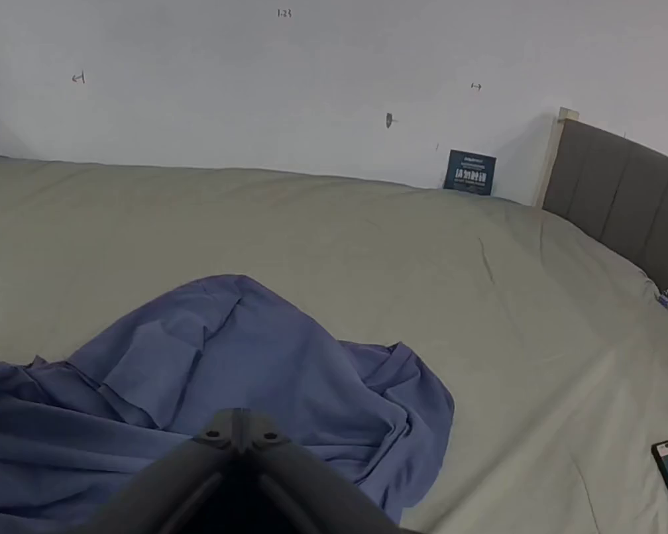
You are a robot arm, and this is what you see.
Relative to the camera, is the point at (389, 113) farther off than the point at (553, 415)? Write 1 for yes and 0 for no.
1

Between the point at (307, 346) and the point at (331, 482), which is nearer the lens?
Pretty sure it's the point at (331, 482).

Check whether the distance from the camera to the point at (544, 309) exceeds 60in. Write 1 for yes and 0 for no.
0

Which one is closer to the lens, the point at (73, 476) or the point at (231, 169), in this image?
Should be the point at (73, 476).

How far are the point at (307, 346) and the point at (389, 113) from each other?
I'd say 34.9in.

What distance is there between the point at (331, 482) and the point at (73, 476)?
Approximately 10.3in.

